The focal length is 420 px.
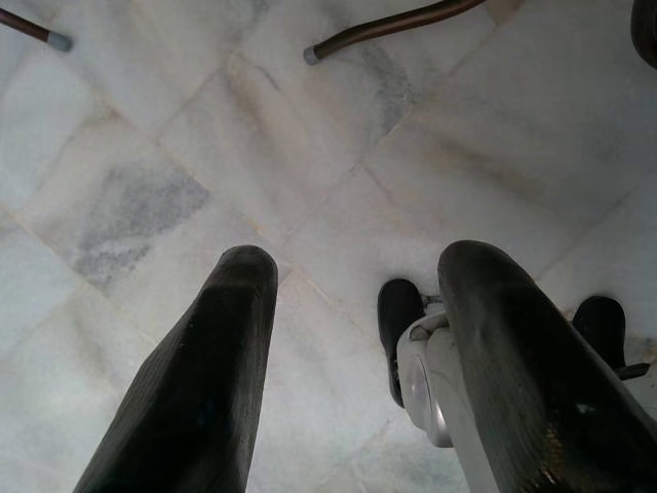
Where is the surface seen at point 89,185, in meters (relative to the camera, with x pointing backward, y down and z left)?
(-0.674, -0.098, 0.393)

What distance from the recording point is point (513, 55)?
0.62 metres

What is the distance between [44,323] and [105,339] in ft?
0.36

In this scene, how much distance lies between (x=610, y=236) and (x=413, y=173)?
0.984ft

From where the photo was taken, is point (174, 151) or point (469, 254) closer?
point (469, 254)

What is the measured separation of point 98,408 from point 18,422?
0.14m

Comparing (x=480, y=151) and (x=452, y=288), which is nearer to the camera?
(x=452, y=288)

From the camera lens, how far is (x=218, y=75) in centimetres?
65.8

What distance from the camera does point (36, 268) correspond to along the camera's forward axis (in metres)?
0.68

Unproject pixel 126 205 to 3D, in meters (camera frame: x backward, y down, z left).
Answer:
(-0.668, -0.064, 0.329)

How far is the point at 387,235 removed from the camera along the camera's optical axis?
63.6 centimetres

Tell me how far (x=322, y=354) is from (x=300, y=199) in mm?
241

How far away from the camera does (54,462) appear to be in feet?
2.22

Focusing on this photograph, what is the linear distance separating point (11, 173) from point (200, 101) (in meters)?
0.34

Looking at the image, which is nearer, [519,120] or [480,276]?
[480,276]

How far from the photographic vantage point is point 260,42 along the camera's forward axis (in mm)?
653

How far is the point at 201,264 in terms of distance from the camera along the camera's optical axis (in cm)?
65.6

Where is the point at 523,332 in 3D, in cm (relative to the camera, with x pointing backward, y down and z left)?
(-6.7, 1.4, -3.0)

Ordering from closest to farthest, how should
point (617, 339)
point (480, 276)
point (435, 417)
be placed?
point (480, 276), point (435, 417), point (617, 339)

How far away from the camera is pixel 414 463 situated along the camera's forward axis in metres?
0.63

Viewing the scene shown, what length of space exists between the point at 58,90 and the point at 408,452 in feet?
2.63

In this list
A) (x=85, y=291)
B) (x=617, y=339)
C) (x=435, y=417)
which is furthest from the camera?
(x=85, y=291)

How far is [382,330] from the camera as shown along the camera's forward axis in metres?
0.60
